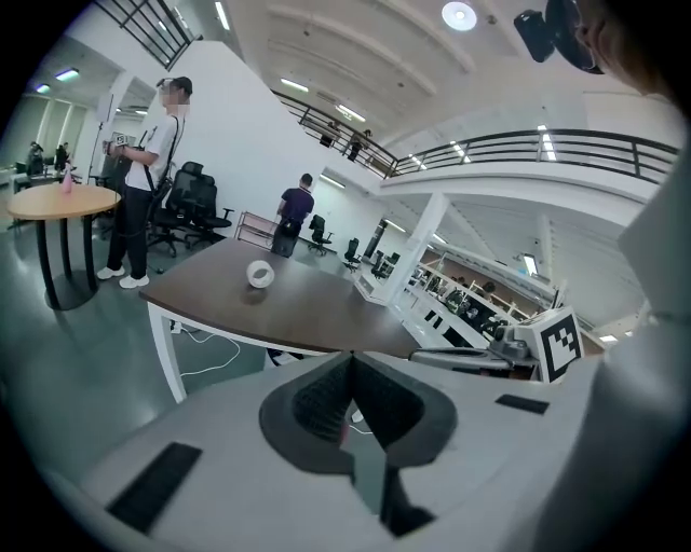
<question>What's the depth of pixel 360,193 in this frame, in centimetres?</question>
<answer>Looks like 577.0 centimetres.</answer>
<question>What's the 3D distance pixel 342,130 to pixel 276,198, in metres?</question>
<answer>I'd say 3.560 metres.</answer>
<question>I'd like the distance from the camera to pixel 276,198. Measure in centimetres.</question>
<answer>It's about 274.1 centimetres away.</answer>
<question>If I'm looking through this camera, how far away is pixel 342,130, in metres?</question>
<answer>Roughly 4.127 metres from the viewpoint.</answer>
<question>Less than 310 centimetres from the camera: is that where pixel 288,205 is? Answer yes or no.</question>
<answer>Yes.</answer>
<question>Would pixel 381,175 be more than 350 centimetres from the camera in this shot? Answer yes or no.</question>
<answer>Yes.</answer>
